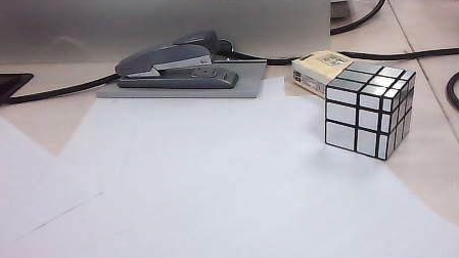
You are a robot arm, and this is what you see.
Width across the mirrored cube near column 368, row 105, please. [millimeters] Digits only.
78
